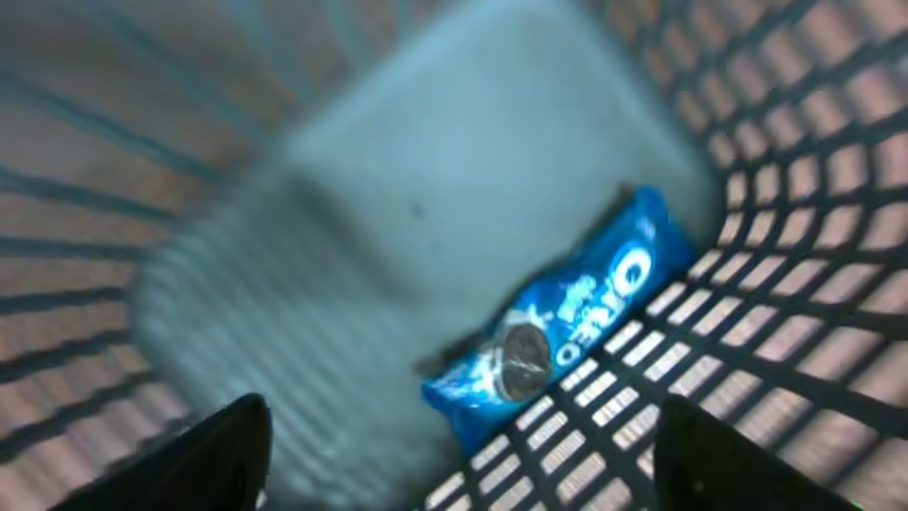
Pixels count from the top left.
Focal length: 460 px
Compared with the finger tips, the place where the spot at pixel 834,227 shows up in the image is higher.
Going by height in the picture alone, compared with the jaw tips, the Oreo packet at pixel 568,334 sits higher.
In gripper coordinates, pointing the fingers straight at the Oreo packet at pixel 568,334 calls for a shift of 7 cm right and 10 cm down.
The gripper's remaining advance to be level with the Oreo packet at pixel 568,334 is 16 cm.
